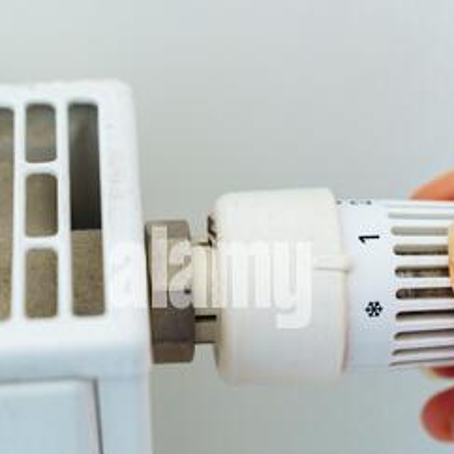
I'm about to grab the thermostatic radiator valve at (308, 284). How wide is it? Side to side, the width of the thermostatic radiator valve at (308, 284) is about 5.4 centimetres.
The knob ribbed grip at (404, 284) — real length? The estimate for the length of the knob ribbed grip at (404, 284) is 4.8 centimetres.
What distance is the knob ribbed grip at (404, 284) from the camera at? The depth of the knob ribbed grip at (404, 284) is 43.1 centimetres.
